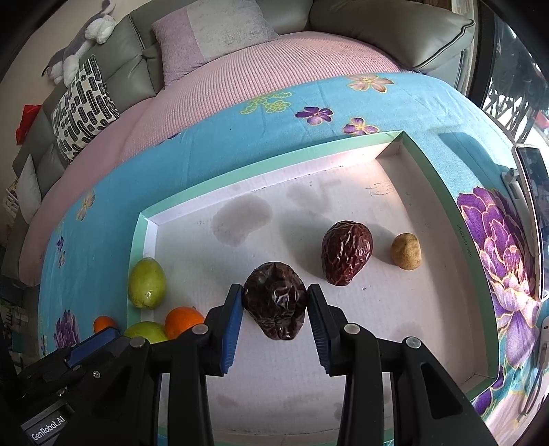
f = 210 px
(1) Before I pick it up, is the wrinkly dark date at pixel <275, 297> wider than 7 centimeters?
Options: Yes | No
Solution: No
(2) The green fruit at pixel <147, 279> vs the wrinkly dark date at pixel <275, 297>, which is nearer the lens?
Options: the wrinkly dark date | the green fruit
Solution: the wrinkly dark date
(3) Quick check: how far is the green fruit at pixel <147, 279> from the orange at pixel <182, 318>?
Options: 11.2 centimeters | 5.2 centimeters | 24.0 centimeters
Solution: 5.2 centimeters
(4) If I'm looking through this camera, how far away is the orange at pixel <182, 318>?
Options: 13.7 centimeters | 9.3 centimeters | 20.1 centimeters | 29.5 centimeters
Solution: 13.7 centimeters
